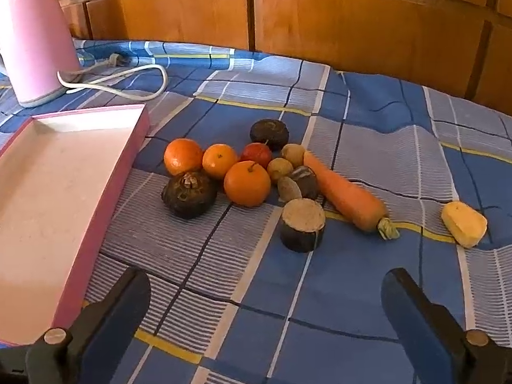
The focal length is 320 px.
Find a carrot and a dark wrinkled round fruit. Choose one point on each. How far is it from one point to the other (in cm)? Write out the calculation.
Carrot: pixel (354, 202), depth ≈ 26.1 cm
Dark wrinkled round fruit: pixel (189, 193), depth ≈ 26.5 cm
Difference in the image plane ≈ 13.9 cm
Depth difference = 26.5 - 26.1 = 0.4 cm
Straight-line distance = √(difference in the image plane² + depth difference²) = √(13.9² + 0.4²) = 13.9 cm
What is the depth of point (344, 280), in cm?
22.3
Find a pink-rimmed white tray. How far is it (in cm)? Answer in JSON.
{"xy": [42, 205], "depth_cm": 26.8}
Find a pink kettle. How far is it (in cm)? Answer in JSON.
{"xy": [33, 48], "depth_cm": 40.4}
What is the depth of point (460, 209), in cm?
25.1
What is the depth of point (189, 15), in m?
0.514
